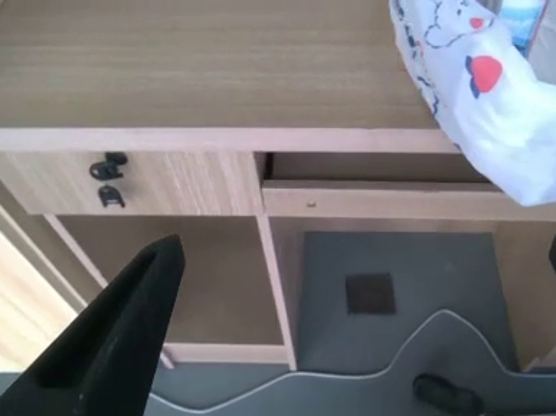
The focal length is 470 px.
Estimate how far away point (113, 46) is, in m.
0.511
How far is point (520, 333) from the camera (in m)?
1.027
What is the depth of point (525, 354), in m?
1.004
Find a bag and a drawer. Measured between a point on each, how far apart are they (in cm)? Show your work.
Bag: at (514, 107), depth ≈ 33.1 cm
Drawer: at (198, 184), depth ≈ 52.3 cm
Gap across the image ≈ 27.3 cm
Depth gap = 52.3 − 33.1 = 19.2 cm
Distance = √(gap across the image² + depth gap²) = √(27.3² + 19.2²) = 33.4 cm
